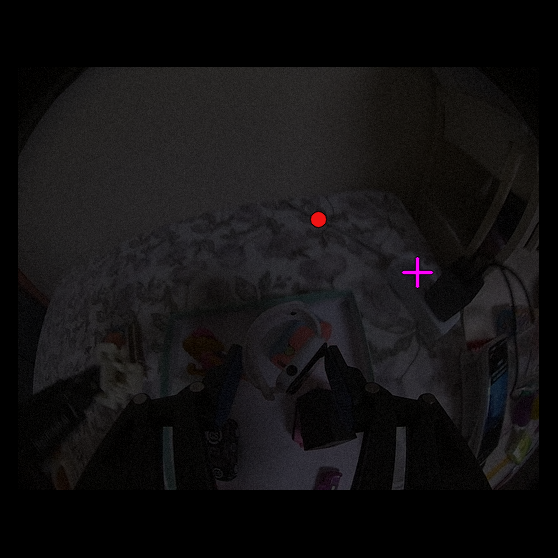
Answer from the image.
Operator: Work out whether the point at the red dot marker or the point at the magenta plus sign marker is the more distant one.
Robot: The point at the red dot marker.
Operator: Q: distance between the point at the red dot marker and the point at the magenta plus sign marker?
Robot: 0.183 m.
